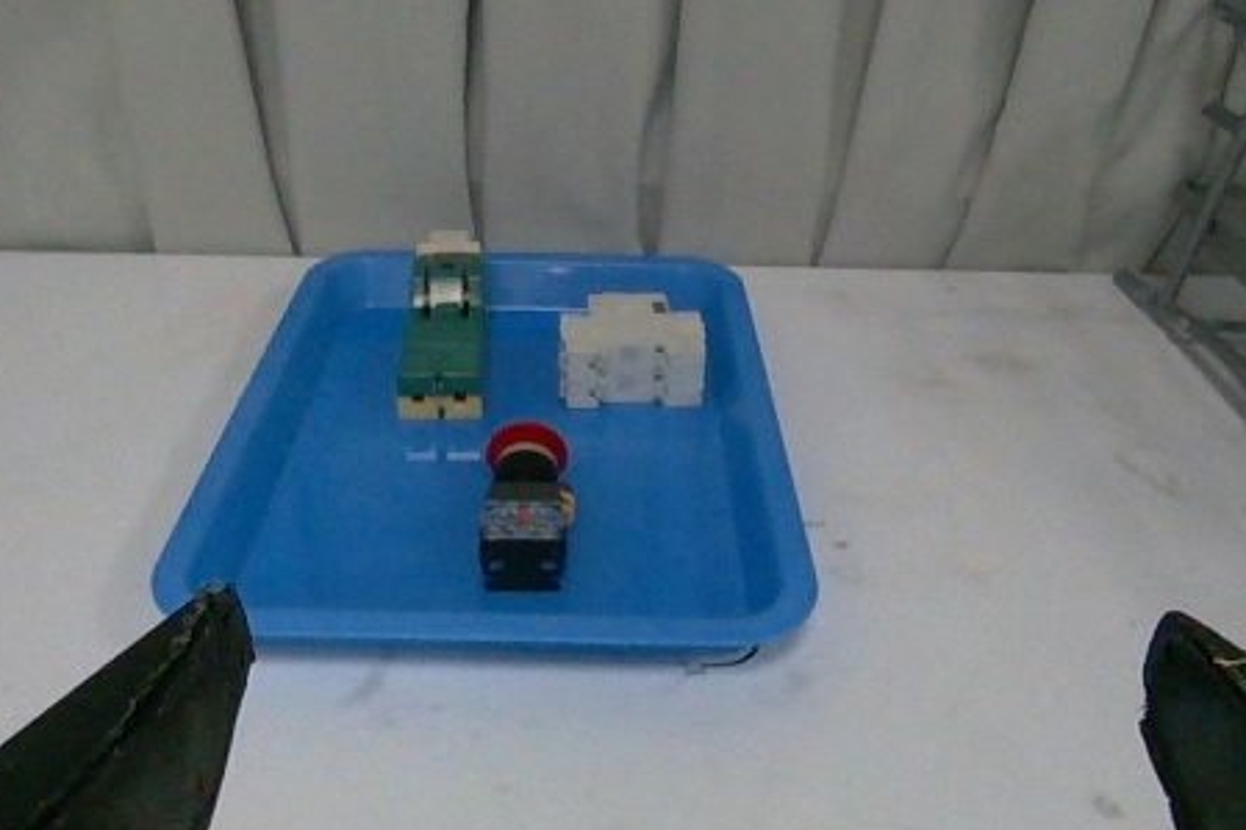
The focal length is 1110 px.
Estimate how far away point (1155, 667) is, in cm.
9.8
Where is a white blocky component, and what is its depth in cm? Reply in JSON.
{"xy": [631, 351], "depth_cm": 58.6}
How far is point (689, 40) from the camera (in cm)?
65.5
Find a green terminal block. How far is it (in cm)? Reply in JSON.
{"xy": [448, 312], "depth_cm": 62.1}
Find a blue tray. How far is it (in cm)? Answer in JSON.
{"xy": [337, 512], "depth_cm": 52.4}
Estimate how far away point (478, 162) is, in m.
0.715
